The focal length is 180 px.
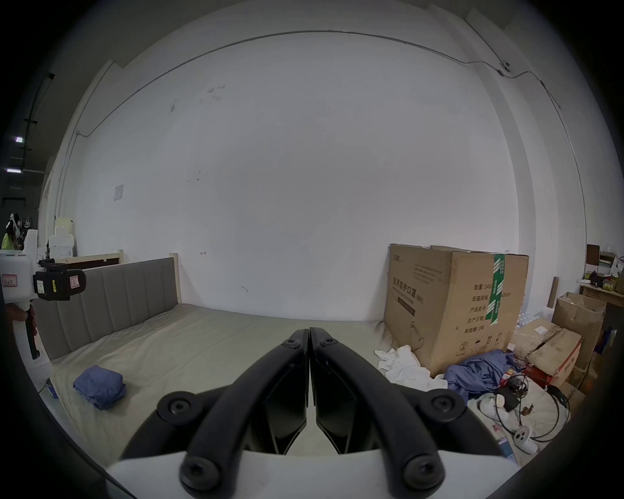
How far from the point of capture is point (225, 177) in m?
1.128

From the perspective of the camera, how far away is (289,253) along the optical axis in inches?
44.39

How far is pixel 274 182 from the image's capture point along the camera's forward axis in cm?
110.6

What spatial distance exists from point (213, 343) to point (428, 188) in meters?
1.531

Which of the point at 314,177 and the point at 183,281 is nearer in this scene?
the point at 314,177

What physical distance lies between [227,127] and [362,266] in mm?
1402

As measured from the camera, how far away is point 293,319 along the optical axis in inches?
43.97

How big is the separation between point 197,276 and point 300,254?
2.622 ft

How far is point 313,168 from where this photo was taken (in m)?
1.081

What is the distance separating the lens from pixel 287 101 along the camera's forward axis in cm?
105.8

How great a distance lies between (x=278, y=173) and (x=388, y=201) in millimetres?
709

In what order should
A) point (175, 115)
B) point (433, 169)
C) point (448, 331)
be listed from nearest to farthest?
1. point (448, 331)
2. point (433, 169)
3. point (175, 115)

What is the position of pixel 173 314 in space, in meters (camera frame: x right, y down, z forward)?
(-0.921, 0.428, 0.958)

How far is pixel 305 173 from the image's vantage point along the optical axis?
42.83 inches

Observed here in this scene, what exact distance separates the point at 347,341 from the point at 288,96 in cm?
165.3

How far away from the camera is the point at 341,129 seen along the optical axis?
1046 mm

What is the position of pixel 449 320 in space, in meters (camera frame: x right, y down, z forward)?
(0.463, 0.237, 0.481)

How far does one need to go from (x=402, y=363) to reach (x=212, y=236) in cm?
130.9

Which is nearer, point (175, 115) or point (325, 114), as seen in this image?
point (325, 114)

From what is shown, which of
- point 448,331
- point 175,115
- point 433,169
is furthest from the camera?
point 175,115

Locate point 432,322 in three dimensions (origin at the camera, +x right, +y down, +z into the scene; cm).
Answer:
(43.6, 26.2, 54.9)

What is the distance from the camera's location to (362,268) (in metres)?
1.101
